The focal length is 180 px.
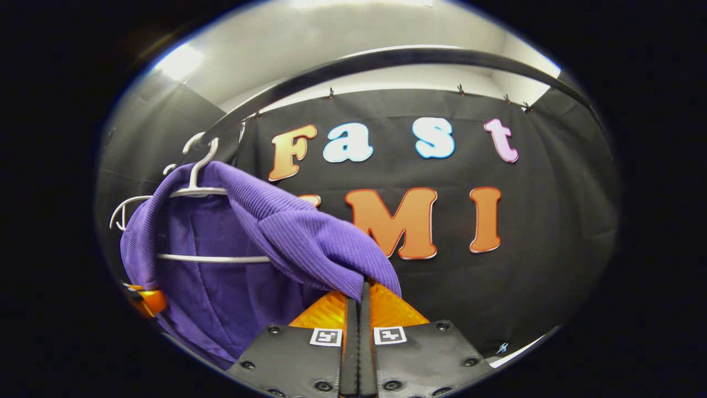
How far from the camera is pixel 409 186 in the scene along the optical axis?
2.291ft

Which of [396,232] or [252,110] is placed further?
[396,232]

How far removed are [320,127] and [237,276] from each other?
934mm

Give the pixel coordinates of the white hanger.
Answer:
(207,258)

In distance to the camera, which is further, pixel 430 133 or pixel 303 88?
pixel 430 133

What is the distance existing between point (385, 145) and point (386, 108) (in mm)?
273

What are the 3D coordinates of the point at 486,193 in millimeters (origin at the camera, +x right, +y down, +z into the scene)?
(563, -49, 607)

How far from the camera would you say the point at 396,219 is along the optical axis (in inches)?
27.15

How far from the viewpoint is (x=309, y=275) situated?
113mm

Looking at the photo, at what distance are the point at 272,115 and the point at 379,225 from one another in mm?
1123

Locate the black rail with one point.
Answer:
[386, 58]

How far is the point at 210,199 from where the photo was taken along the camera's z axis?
0.585ft

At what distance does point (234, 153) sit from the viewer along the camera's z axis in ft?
3.22

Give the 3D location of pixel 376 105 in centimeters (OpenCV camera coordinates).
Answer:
(12.0, -60.3, 82.8)

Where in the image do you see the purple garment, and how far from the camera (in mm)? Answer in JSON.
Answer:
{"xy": [287, 232], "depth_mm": 110}

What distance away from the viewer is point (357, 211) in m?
0.74

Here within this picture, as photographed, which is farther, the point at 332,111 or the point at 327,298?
the point at 332,111

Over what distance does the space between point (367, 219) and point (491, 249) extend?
570 millimetres

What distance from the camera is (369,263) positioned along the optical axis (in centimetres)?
12.6

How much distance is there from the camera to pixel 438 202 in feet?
2.16
